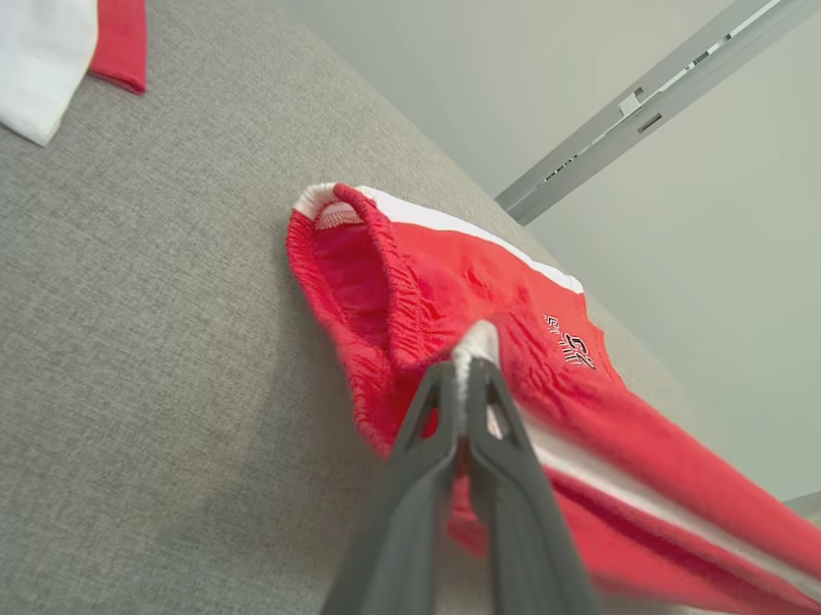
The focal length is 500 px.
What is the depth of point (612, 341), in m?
0.500
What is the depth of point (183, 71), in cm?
23.4
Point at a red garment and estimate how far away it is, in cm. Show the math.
Location: (119, 59)
Edges: (96, 45), (146, 47)
Size in the image = √((146 − 96)² + (47 − 45)²) = 50 px
Actual size ≈ 2.0 cm
Distance from the camera = focal length × actual size / size in the image = 500 × 2.0 / 50 = 20.0 cm
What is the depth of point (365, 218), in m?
0.209
